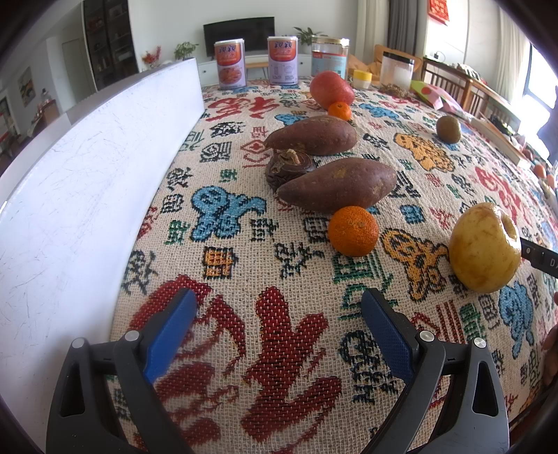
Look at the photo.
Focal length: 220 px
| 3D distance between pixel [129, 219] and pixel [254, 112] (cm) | 24 |
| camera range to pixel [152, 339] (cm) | 7 |
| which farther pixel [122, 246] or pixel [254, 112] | pixel [254, 112] |
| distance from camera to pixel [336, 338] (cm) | 10 |
